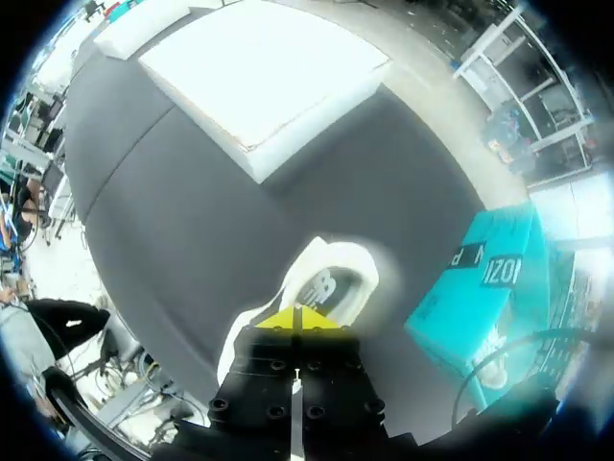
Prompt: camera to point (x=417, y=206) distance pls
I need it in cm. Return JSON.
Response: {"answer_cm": 30.0}

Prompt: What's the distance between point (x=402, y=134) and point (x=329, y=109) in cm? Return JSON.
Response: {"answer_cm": 16.2}

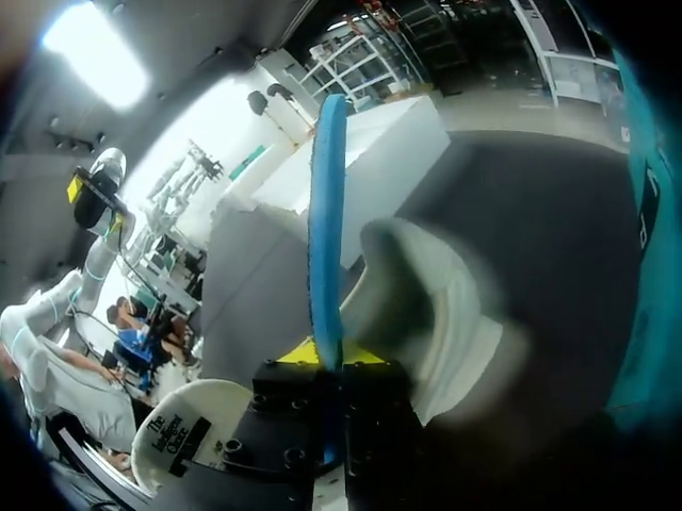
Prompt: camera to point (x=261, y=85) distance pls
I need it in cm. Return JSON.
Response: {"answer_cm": 350.3}

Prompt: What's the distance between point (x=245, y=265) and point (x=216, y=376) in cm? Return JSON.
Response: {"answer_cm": 29.7}

